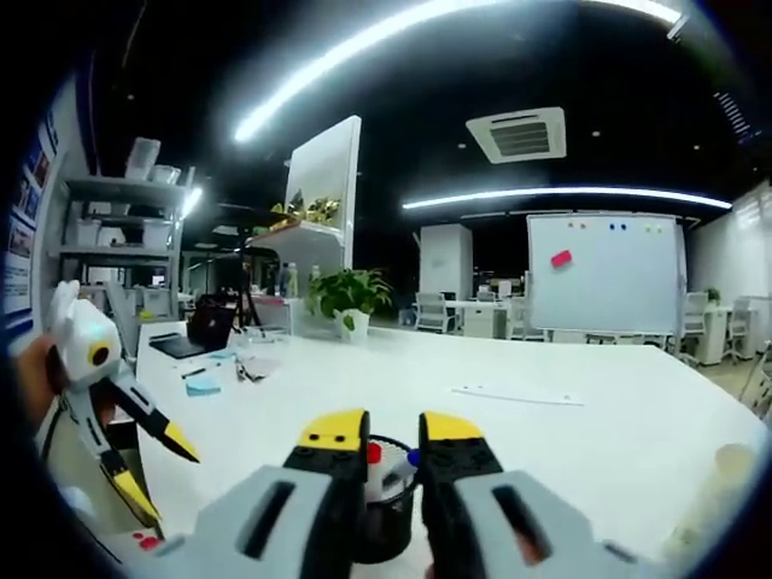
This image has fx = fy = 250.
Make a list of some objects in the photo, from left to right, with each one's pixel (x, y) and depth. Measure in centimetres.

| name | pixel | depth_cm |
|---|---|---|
| blue sticky note pad | [202, 385] | 39.3 |
| black laptop | [209, 328] | 74.4 |
| clear plastic bottle | [292, 286] | 122.0 |
| potted green plant | [348, 297] | 98.7 |
| white office chair | [433, 314] | 352.8 |
| red whiteboard eraser | [563, 257] | 106.1 |

